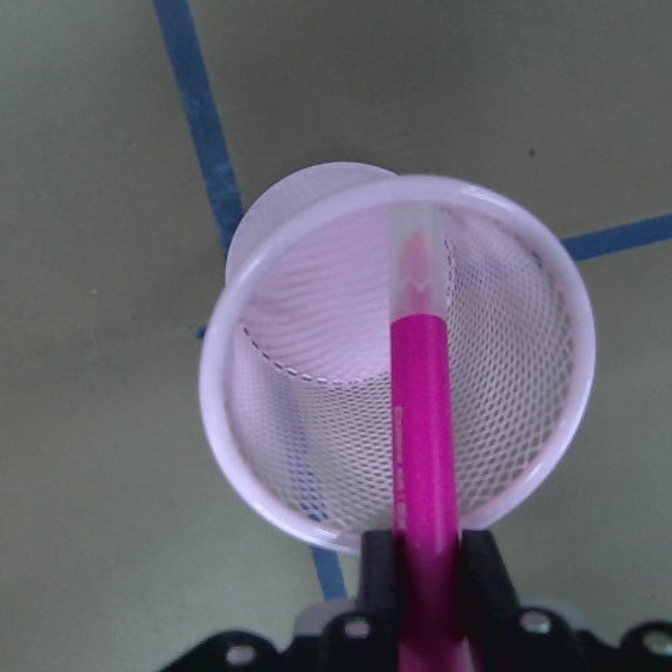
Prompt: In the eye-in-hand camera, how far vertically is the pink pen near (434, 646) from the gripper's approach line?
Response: down 0.3 cm

